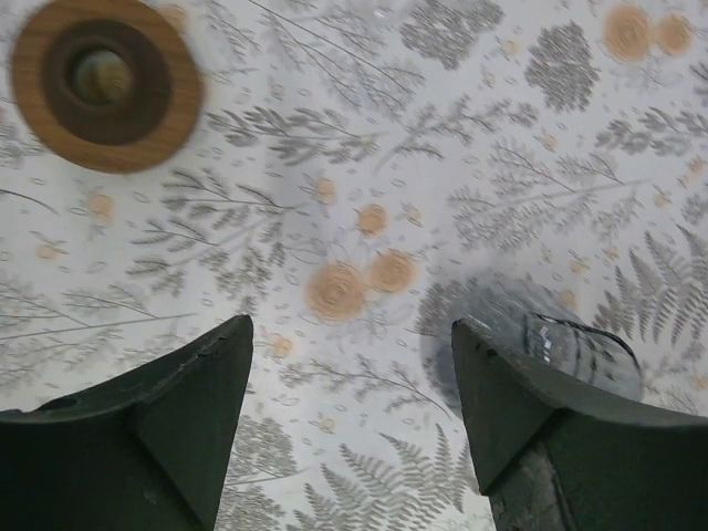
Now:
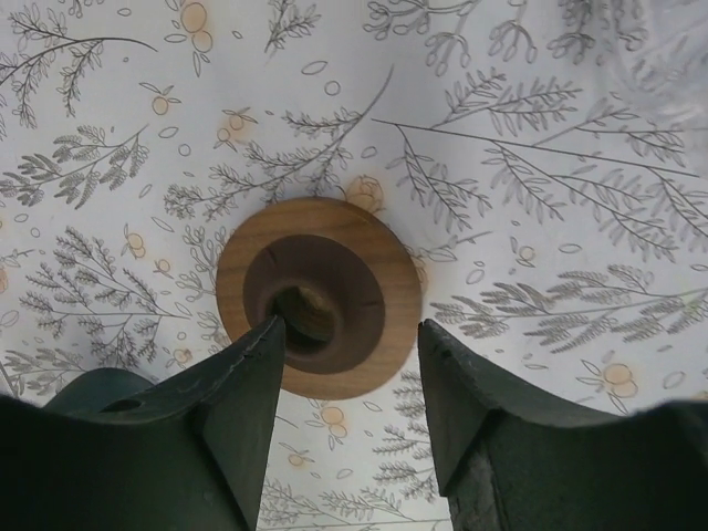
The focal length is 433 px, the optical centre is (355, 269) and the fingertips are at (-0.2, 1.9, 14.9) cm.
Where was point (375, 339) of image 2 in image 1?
[158, 119]
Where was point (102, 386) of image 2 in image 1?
out of view
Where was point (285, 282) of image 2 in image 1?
[98, 39]
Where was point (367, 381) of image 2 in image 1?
[144, 156]
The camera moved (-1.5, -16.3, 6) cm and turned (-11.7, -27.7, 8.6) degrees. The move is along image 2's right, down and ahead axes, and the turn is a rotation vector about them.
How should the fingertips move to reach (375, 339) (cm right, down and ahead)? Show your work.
Match in image 1: (158, 119)
Lens distortion: small
Corrected for the turn = (158, 119) rotated by (11.7, 27.7, -8.6) degrees = (347, 49)
Parallax in y = 49 − 339 = -290 px
Pixels from centre = 49 − 269 = -220 px
Depth = (focal length × move down − pixels from centre × move ahead) ÷ parallax = (433 × (-16.3) − (-220) × 6) ÷ (-290) = (-7057.9 − (-1320)) ÷ (-290) = -5737.9 ÷ (-290) = 19.8 cm
Right of the camera = (x − centre x) × depth ÷ focal length = (375 − 355) × 19.8 ÷ 433 = 0.9 cm
Down from the camera = (y − centre y) × depth ÷ focal length = (339 − 269) × 19.8 ÷ 433 = 3.2 cm
From the fingertips = (right, down, depth) − fingertips = (0.9, 3.2, 19.8) − (-0.2, 1.9, 14.9) = (1.1, 1.3, 4.9) cm
Between the fingers? no
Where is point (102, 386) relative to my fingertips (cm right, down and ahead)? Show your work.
Match in image 1: out of view, so can't triangulate
Depth ≈ 24.6 cm
Right of the camera ≈ -14.6 cm
Down from the camera ≈ 6.7 cm
From the fingertips = (right, down, depth) − fingertips = (-14.6, 6.7, 24.6) − (-0.2, 1.9, 14.9) = (-14.4, 4.8, 9.7) cm
Between the fingers? no
